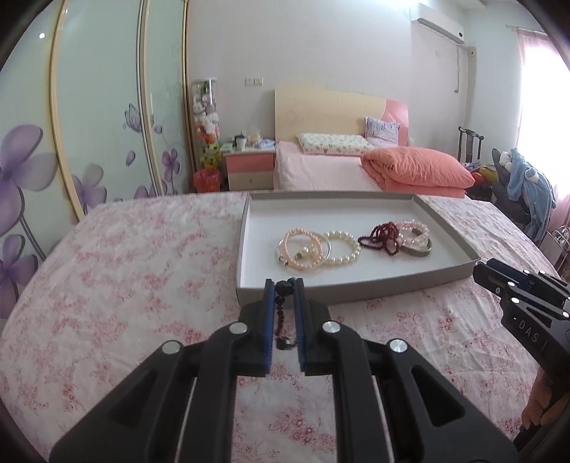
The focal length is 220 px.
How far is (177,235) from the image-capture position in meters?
0.320

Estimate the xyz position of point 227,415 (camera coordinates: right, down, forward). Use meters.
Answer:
(-0.015, 0.047, 0.040)

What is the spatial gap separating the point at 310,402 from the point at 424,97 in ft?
9.844

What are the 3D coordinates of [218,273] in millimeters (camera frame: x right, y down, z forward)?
(-80, 50, 257)

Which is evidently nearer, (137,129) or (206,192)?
(137,129)

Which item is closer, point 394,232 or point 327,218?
point 394,232

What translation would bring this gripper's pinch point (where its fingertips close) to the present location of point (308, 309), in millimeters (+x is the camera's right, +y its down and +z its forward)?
(11, -1, -39)

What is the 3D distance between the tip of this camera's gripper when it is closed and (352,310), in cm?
11.9

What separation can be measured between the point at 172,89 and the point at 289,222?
192.6 cm

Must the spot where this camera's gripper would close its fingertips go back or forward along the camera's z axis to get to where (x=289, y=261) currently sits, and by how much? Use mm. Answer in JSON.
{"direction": "forward", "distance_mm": 136}

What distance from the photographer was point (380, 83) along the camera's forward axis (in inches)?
71.32

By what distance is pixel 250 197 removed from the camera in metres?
0.363

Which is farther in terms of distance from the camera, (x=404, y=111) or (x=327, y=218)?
(x=404, y=111)

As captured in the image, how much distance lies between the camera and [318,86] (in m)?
1.838

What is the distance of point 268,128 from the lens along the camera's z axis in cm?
206.4

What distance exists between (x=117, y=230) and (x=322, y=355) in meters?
0.428

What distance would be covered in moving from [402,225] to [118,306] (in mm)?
433

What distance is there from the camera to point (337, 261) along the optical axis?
26.5 cm

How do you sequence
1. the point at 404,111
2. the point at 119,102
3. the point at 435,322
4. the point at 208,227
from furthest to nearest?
the point at 404,111 > the point at 119,102 > the point at 208,227 > the point at 435,322

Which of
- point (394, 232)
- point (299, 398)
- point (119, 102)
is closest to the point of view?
point (299, 398)

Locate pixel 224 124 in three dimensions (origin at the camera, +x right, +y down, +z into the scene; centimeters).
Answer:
(-61.1, -110.6, 199.0)

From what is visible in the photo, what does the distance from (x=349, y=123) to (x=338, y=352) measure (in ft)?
7.728

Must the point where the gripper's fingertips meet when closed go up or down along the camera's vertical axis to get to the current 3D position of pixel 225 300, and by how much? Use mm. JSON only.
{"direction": "down", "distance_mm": 39}

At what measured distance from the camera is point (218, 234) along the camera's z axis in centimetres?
32.5

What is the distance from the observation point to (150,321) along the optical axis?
190mm

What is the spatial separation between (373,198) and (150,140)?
1481 millimetres

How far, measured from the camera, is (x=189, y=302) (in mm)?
217
